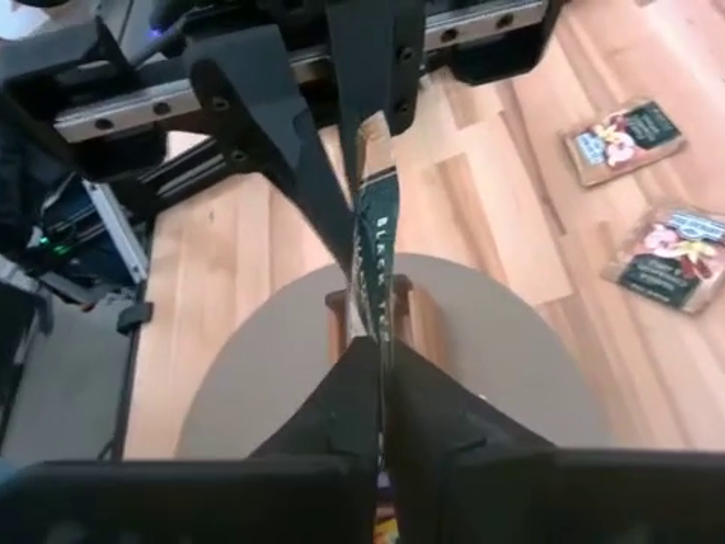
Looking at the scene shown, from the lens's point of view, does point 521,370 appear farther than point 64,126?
Yes

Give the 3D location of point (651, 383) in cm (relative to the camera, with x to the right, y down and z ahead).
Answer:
(18.4, 7.1, 32.3)

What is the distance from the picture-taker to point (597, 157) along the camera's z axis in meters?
0.410

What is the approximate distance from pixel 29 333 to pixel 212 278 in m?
2.265

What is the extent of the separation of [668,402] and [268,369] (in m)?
0.321

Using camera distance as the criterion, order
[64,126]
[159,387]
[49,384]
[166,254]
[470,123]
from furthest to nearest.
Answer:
[49,384] > [166,254] > [159,387] > [470,123] > [64,126]

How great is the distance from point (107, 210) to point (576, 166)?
54.7cm

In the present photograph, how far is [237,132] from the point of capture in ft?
0.524

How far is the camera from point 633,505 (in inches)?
1.47

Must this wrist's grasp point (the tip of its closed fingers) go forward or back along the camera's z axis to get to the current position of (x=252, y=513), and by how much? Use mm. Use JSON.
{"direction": "back", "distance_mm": 74}

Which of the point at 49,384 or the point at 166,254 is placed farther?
the point at 49,384

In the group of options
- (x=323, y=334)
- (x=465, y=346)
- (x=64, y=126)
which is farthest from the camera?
(x=323, y=334)

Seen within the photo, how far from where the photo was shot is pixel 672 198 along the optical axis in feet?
1.216

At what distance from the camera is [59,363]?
209.2 cm

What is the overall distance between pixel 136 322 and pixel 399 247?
0.347 metres

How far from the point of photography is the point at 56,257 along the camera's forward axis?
740 millimetres

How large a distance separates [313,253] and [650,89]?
33.2 centimetres

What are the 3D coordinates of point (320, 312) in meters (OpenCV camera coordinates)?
(-0.041, 0.038, 0.469)

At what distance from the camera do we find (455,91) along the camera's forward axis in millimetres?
524

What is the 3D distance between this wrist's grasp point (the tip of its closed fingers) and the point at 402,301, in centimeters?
26.7

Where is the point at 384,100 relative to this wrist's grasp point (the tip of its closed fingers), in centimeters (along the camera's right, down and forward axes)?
(0.2, -7.0, 3.6)

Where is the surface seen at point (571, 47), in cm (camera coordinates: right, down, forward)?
(19.8, -21.4, 47.9)

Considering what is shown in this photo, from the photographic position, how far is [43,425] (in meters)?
1.947

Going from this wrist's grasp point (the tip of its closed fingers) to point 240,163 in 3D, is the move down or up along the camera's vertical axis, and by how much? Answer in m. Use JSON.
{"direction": "up", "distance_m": 0.058}

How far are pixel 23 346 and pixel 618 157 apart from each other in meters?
2.657

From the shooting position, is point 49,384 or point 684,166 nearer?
point 684,166

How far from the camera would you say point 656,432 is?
1.014ft
